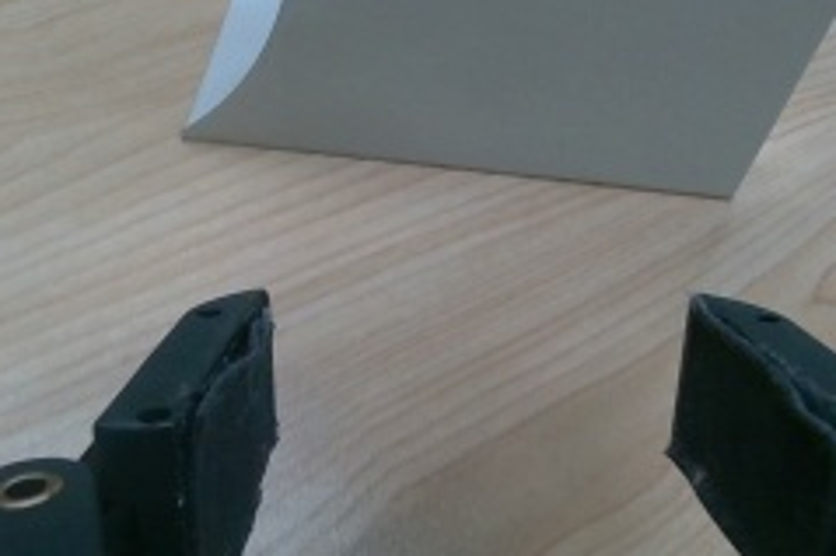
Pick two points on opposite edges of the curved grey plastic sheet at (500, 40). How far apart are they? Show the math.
Real size ≈ 15.0 cm
Edges: (218, 40), (820, 40)
Size in pixels = 820 − 218 = 602 px
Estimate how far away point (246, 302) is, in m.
0.10
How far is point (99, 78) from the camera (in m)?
0.20
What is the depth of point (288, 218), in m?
0.17
